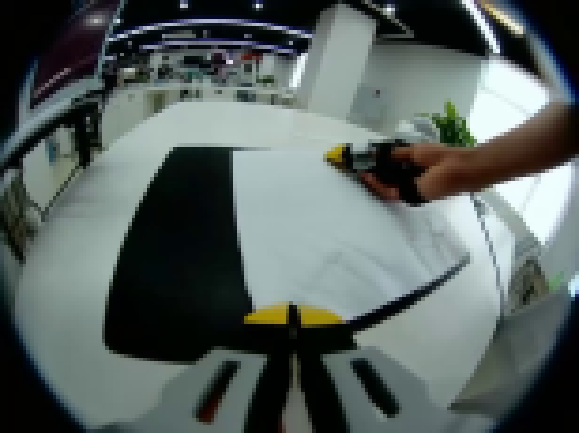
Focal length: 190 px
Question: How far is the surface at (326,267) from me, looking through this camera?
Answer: 153 millimeters.

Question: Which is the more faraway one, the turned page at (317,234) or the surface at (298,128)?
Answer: The surface at (298,128).

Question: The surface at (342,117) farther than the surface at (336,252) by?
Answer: 2598 millimeters.

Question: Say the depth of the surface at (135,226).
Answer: 136 millimeters.

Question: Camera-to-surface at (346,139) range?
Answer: 595 millimeters.

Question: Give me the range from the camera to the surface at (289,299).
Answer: 125 millimeters.

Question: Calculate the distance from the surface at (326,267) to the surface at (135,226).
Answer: 180 millimeters.

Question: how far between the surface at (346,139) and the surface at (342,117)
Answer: 2656 millimeters.

